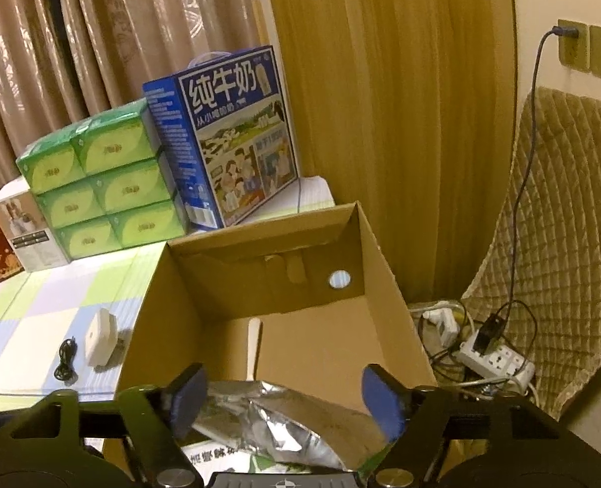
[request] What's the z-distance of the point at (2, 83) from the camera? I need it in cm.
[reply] approx. 113.7 cm
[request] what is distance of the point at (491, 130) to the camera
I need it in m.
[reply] approx. 0.727 m
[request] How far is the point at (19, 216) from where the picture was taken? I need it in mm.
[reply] approx. 568 mm
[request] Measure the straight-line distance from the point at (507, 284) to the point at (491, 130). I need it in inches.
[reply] approx. 13.4 in
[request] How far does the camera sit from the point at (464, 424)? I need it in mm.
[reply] approx. 76 mm
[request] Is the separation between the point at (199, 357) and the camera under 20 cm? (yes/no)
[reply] no
